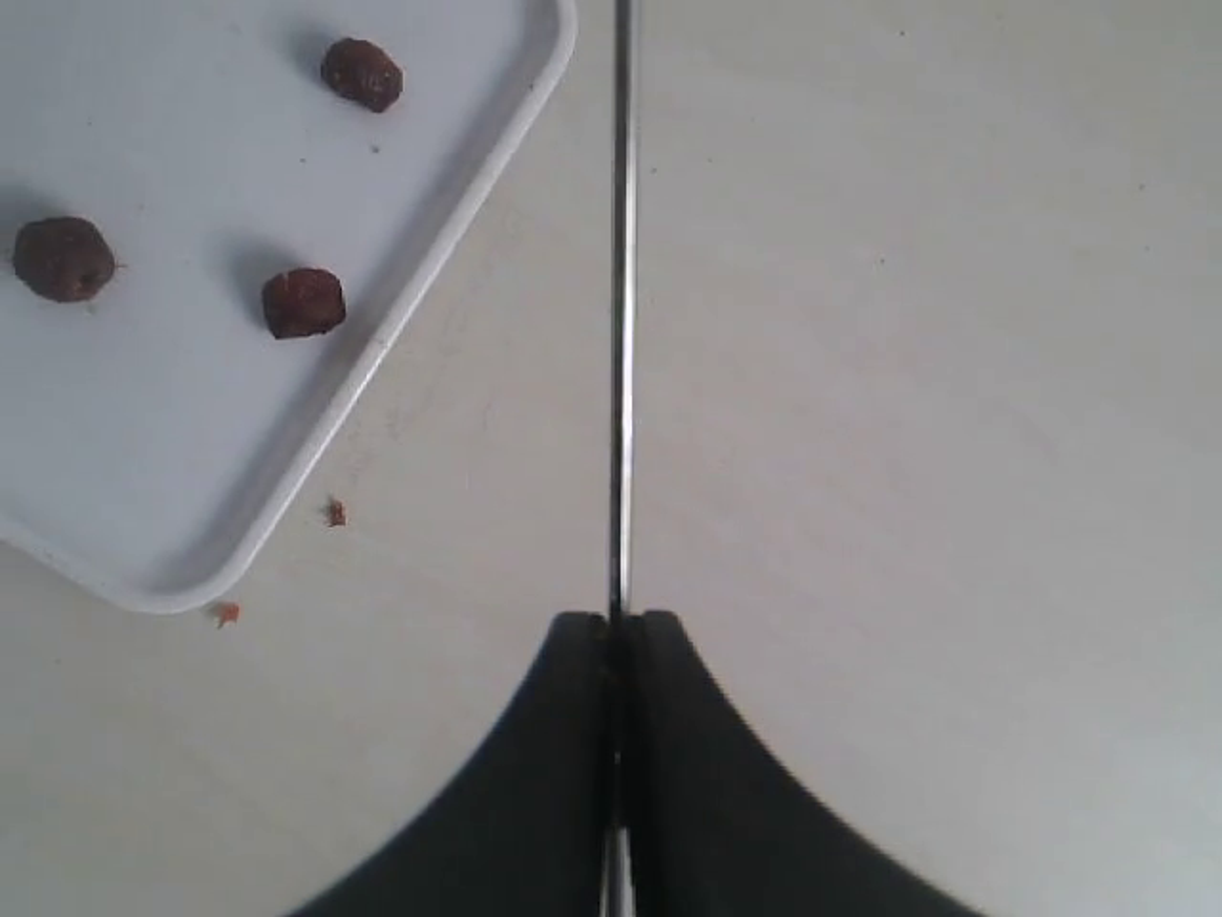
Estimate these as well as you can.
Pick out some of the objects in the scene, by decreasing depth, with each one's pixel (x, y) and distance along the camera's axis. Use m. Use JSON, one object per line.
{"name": "small brown crumb", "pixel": [335, 511], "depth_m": 0.320}
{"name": "dark brown lump", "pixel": [359, 71], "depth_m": 0.316}
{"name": "small brown crumb", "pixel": [224, 614], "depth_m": 0.315}
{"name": "white plastic tray", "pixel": [153, 438], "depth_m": 0.314}
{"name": "dark brown lump", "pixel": [300, 302], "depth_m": 0.302}
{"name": "dark brown lump", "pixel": [63, 258], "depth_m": 0.295}

